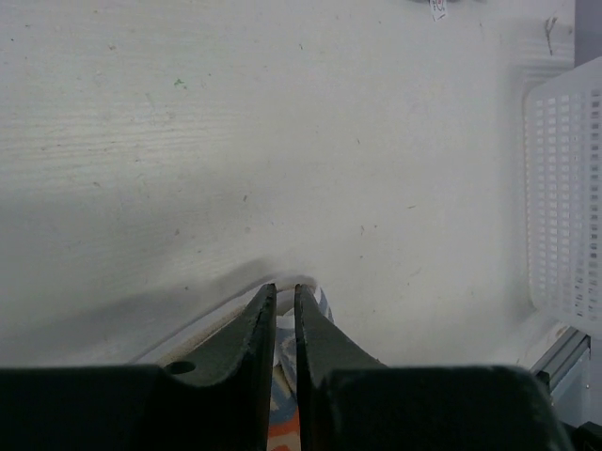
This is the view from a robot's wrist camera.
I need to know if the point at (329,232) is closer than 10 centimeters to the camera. No
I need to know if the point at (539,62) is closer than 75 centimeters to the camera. Yes
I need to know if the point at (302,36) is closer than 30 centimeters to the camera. Yes
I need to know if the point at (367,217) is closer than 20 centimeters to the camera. No
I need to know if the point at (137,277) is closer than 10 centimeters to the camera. No
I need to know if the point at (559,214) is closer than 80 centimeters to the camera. Yes
